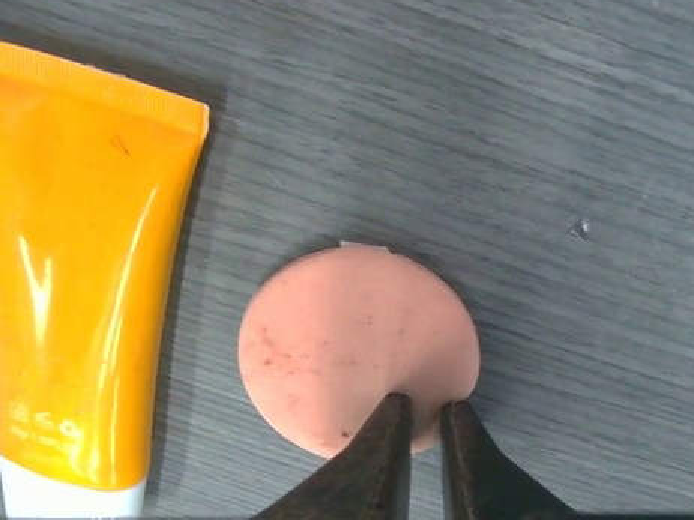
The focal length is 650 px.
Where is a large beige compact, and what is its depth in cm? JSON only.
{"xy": [358, 328], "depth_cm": 13.7}
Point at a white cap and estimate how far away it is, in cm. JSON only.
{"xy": [39, 499], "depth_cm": 15.2}
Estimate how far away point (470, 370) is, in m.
0.14
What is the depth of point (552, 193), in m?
0.12
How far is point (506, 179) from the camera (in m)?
0.12
